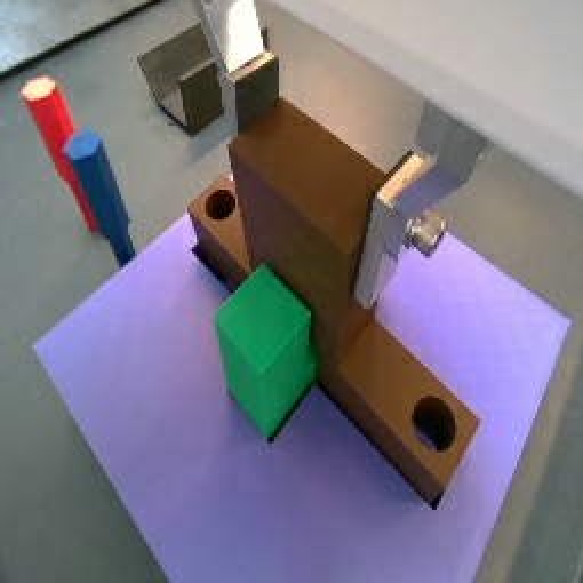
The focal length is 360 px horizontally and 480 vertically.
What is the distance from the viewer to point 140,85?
428 mm

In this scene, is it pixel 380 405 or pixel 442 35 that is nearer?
pixel 442 35

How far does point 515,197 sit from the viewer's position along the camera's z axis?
350 millimetres

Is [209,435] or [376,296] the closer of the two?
[376,296]

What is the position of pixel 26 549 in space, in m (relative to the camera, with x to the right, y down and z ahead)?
(-0.154, 0.113, 0.204)

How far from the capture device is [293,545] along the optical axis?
0.161m

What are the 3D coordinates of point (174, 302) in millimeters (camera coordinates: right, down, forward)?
(-72, 5, 220)

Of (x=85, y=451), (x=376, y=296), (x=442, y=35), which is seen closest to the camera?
(x=442, y=35)

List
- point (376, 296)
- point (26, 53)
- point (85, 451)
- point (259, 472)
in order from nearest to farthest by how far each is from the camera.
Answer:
point (376, 296), point (259, 472), point (85, 451), point (26, 53)

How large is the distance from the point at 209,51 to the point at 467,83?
0.436m

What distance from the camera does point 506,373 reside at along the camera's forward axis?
0.671ft

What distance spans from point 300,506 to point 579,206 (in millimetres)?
352

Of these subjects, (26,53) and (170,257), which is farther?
(26,53)

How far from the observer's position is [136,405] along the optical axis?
188 millimetres

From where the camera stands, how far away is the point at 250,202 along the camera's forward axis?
0.515 feet

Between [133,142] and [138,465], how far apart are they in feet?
0.948

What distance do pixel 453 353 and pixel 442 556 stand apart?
0.084m

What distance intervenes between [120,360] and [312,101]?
31.6cm

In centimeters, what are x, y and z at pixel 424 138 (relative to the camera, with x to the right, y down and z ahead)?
(3.7, -3.2, 10.0)

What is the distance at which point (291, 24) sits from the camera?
0.504 metres

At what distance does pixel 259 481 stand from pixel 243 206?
0.099 meters

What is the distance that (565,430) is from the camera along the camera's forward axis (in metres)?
0.244

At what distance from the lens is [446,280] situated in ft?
0.769
